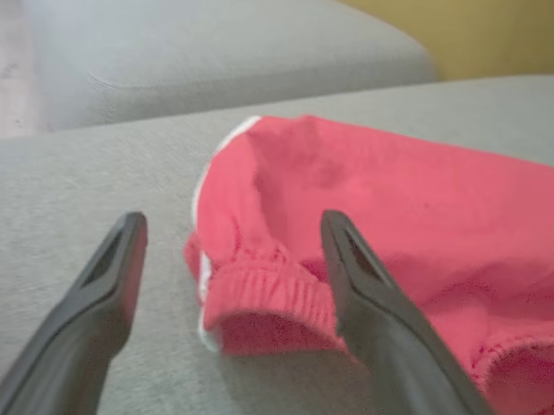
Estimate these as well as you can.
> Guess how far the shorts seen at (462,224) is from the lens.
~22 cm
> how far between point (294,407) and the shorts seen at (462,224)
~12 cm
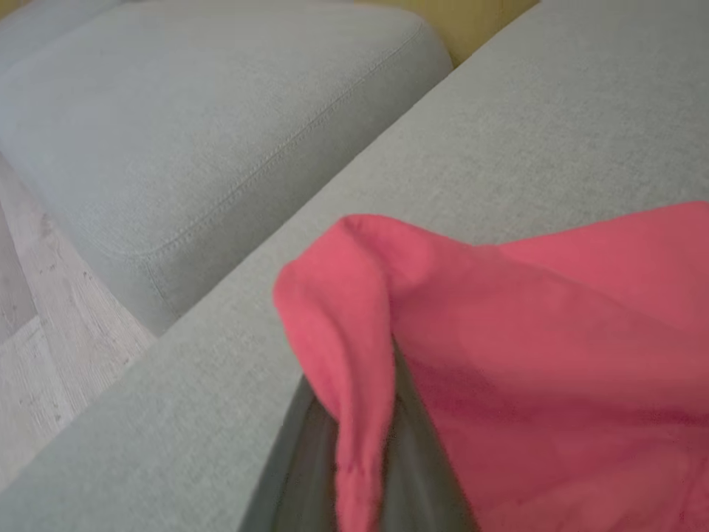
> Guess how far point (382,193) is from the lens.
~26 cm
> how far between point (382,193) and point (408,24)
~39 cm
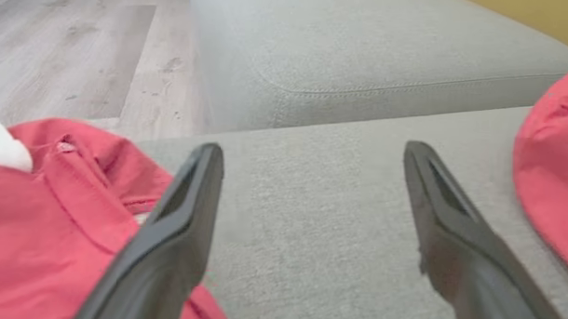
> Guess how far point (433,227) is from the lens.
~8 cm
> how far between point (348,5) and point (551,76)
~35 cm
